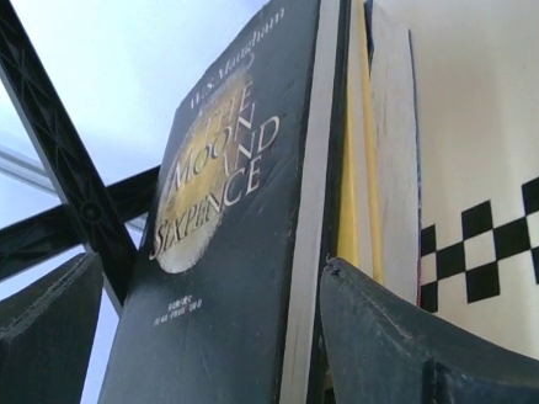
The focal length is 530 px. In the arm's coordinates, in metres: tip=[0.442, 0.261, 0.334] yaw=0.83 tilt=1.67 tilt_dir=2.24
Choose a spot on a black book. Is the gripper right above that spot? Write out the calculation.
Black book: at (212, 387)
Where the gripper would land: (208, 268)
Gap right in the picture: about -0.037 m
Gap up in the picture: about -0.010 m
Picture right, in the arm's axes = (cos(yaw), sin(yaw)) = (cos(0.83), sin(0.83)) = (0.675, 0.738)
Picture up, in the arm's axes = (-sin(yaw), cos(yaw)) = (-0.738, 0.675)
Move = gap right * picture right + gap up * picture up = -0.037 * (0.675, 0.738) + (-0.010) * (-0.738, 0.675) = (-0.018, -0.034) m
Goal = tip + move = (0.442, 0.261) + (-0.018, -0.034) = (0.424, 0.227) m
Distance to move = sqrt((-0.018)^2 + (-0.034)^2) = 0.038 m
Lined up (within 0.02 m)? 0.038 >= 0.02, so no
